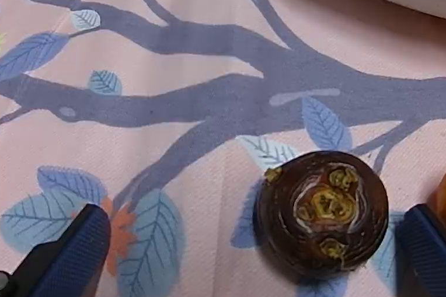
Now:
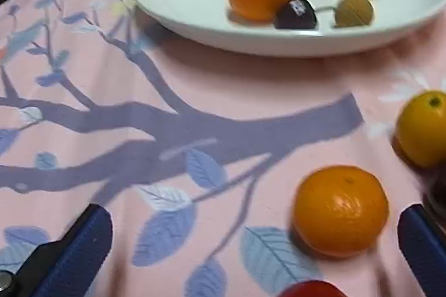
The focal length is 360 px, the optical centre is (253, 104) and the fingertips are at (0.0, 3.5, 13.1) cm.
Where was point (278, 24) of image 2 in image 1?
out of view
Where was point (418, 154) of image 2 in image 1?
out of view
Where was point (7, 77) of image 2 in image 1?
out of view
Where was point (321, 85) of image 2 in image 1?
out of view
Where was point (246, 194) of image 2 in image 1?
[375, 167]
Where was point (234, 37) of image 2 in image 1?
out of view
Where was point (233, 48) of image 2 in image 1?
out of view
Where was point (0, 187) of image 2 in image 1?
[36, 109]
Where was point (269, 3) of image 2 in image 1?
out of view
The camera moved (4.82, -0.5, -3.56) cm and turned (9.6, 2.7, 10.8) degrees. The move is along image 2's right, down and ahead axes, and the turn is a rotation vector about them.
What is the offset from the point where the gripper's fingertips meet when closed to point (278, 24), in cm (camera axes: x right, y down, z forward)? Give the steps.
Same point in image 1: out of view, so can't triangulate
Depth by eye ≈ 20.9 cm
Right of the camera = (x - centre x) · depth / focal length = (278 - 253) · 20.9 / 360 = 1.5 cm
Down from the camera = (y - centre y) · depth / focal length = (24 - 104) · 20.9 / 360 = -4.6 cm
Offset = (right, down, depth) - fingertips = (1.5, -4.6, 20.9) - (0.0, 3.5, 13.1) = (1.5, -8.1, 7.8) cm
Would closing now pinch that exact spot? no
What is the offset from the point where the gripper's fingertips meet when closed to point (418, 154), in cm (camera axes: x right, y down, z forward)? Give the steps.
Same point in image 1: out of view, so can't triangulate
Depth by eye ≈ 15.0 cm
Right of the camera ≈ 7.5 cm
Down from the camera ≈ 2.3 cm
Offset = (right, down, depth) - fingertips = (7.5, 2.3, 15.0) - (0.0, 3.5, 13.1) = (7.5, -1.2, 1.9) cm
Would closing now pinch that exact spot? no
